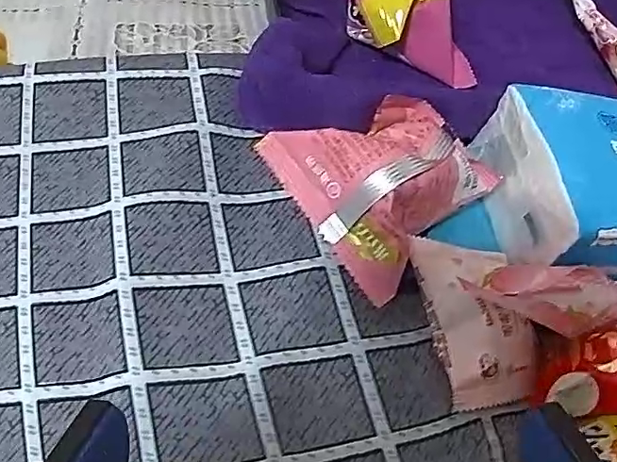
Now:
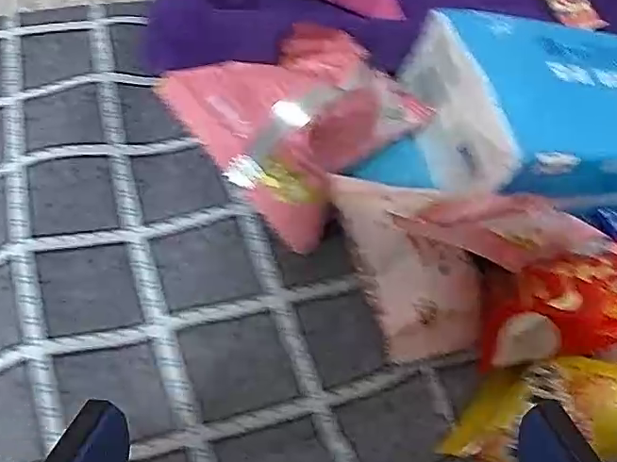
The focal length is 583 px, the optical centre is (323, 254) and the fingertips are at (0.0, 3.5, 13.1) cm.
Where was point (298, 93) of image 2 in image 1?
[385, 162]
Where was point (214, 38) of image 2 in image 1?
[308, 101]
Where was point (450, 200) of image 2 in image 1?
[514, 266]
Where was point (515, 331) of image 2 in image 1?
[564, 386]
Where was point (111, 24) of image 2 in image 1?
[206, 74]
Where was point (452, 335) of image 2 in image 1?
[509, 389]
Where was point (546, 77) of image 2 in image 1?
[606, 154]
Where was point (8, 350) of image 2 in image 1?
[108, 376]
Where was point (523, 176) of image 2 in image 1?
[580, 246]
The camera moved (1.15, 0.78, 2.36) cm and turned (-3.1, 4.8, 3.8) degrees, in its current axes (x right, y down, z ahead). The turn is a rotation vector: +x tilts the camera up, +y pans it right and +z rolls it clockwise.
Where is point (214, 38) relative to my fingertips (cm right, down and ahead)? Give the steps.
In image 1: (308, 101)
Lens distortion: too large to triangulate
Depth ≈ 22.8 cm
Right of the camera ≈ -4.5 cm
Down from the camera ≈ -9.0 cm
From the fingertips = (right, down, depth) - fingertips = (-4.5, -9.0, 22.8) - (0.0, 3.5, 13.1) = (-4.5, -12.5, 9.7) cm
Would closing now pinch that exact spot? no
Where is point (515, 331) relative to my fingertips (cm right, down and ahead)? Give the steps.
In image 1: (564, 386)
Lens distortion: too large to triangulate
Depth ≈ 18.6 cm
Right of the camera ≈ 6.4 cm
Down from the camera ≈ 2.6 cm
From the fingertips = (right, down, depth) - fingertips = (6.4, 2.6, 18.6) - (0.0, 3.5, 13.1) = (6.4, -0.9, 5.5) cm
Would closing now pinch that exact spot? no
